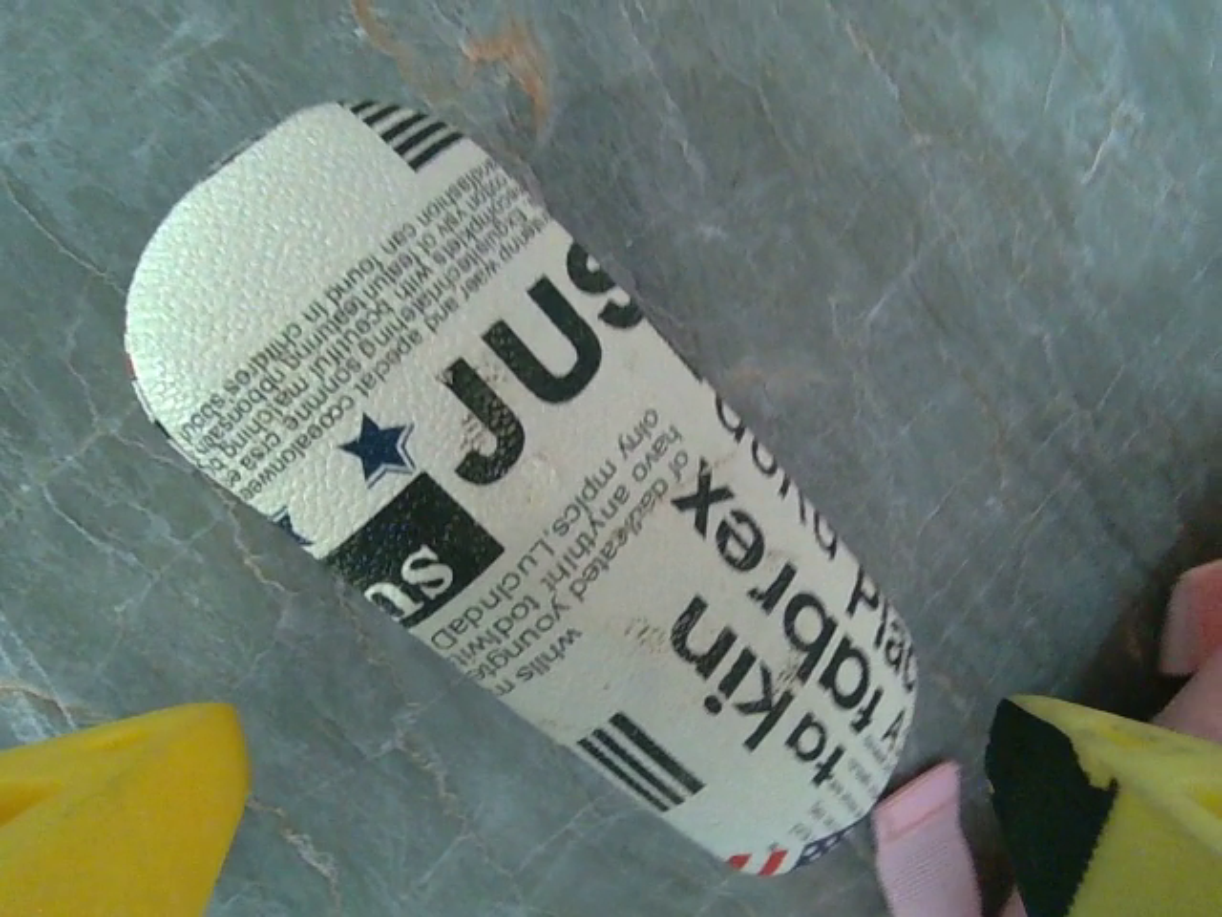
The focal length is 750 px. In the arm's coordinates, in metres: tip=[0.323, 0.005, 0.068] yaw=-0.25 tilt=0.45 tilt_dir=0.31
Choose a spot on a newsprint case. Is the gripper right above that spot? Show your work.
Newsprint case: pixel (516, 478)
Spot straight below the gripper: (564, 672)
Error right in the picture ≈ -0.005 m
Error up in the picture ≈ 0.030 m
Picture right, in the arm's axes = (cos(yaw), sin(yaw)) = (cos(-0.25), sin(-0.25)) = (0.969, -0.247)
Picture up, in the arm's axes = (-sin(yaw), cos(yaw)) = (0.247, 0.969)
Move = error right · picture right + error up · picture up = -0.005 · (0.969, -0.247) + 0.030 · (0.247, 0.969) = (0.003, 0.030) m
Target = tip + move = (0.323, 0.005) + (0.003, 0.030) = (0.326, 0.035) m
Distance to move = √(0.003² + 0.030²) = 0.030 m
Lined up (within 0.02 m)? 0.030 ≥ 0.02, so no
